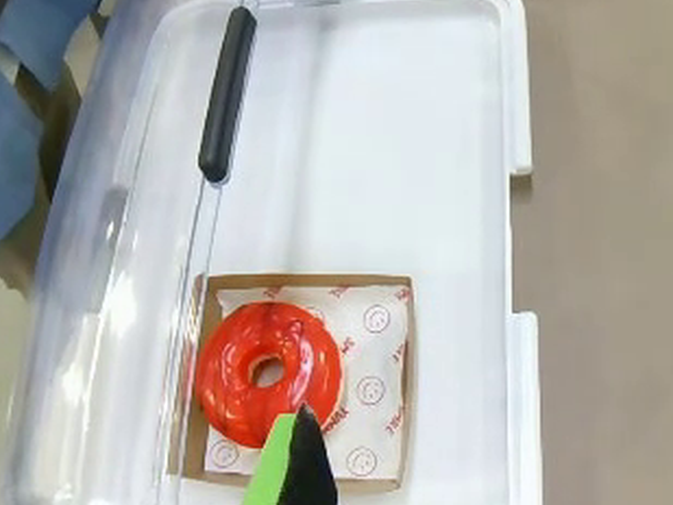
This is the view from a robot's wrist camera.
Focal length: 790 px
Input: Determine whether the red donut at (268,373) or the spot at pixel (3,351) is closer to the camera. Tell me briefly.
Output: The red donut at (268,373) is closest.
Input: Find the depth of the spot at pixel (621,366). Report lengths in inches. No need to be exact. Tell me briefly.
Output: It's 18 inches away.
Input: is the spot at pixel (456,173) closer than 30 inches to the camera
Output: yes
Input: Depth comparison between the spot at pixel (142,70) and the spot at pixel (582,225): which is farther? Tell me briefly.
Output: That's the spot at pixel (582,225).
